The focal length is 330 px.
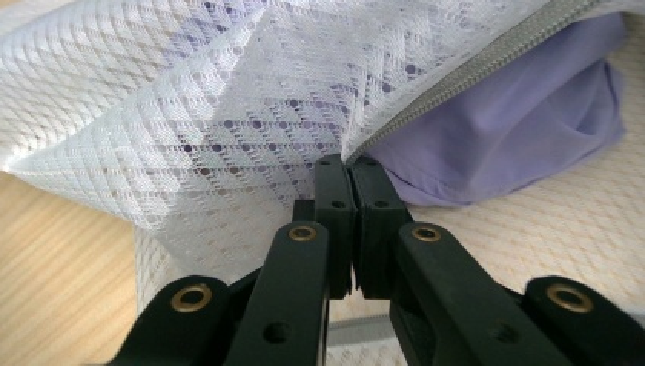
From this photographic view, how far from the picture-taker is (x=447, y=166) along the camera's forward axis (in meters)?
0.123

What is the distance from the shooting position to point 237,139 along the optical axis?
0.363 ft

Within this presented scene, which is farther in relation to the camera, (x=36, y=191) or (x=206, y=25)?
(x=36, y=191)

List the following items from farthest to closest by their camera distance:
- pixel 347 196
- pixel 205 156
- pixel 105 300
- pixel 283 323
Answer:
pixel 105 300
pixel 205 156
pixel 347 196
pixel 283 323

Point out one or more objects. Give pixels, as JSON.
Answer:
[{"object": "lilac garment", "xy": [519, 129]}]

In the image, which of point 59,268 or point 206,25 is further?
point 59,268

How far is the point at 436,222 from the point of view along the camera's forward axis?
0.445 feet

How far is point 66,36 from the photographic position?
4.76 inches

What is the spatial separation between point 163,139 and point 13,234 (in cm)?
12.3

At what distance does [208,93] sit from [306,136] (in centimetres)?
3.5

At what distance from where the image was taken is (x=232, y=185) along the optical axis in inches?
4.63

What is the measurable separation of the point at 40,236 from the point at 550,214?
24.2cm

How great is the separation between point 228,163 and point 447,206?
8.5 centimetres

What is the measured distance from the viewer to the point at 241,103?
0.107 metres

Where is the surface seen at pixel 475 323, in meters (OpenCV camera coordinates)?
(0.022, 0.020, 0.048)

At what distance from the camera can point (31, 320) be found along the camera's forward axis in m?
0.146

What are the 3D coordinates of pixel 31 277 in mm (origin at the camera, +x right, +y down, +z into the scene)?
(-137, 45, 155)

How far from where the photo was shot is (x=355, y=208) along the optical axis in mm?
85
